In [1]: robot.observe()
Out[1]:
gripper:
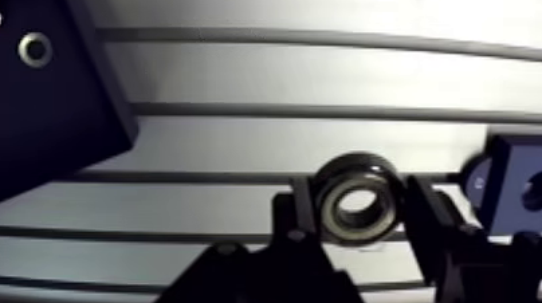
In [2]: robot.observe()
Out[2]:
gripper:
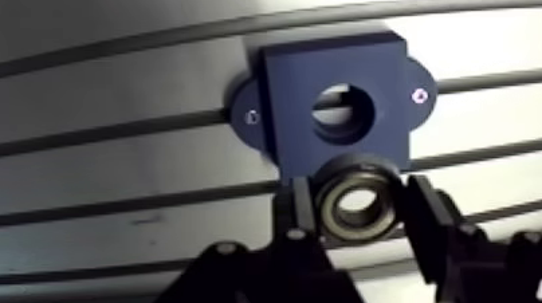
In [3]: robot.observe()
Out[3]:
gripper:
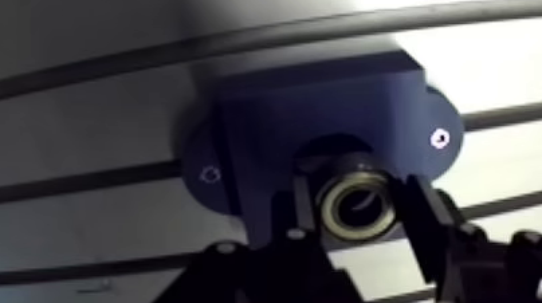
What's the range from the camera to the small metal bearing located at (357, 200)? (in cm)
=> 18.0
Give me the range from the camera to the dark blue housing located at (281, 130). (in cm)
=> 18.6
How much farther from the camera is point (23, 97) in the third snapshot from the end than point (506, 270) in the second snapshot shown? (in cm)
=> 20.5
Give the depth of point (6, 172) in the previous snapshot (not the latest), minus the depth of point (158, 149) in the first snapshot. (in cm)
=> -4.7
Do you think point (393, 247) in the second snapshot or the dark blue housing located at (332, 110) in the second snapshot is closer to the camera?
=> dark blue housing located at (332, 110) in the second snapshot
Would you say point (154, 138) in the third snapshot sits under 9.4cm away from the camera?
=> no
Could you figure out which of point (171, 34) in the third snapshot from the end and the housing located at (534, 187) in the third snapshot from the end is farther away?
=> housing located at (534, 187) in the third snapshot from the end
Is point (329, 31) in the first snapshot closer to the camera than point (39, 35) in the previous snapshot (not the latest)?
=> no
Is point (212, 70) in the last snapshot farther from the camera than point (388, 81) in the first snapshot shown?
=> no
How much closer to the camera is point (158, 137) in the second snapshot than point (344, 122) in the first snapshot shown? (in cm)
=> 5.1
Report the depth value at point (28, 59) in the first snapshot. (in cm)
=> 30.1
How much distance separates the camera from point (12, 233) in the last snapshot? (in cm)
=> 22.8
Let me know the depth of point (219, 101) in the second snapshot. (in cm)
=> 28.8
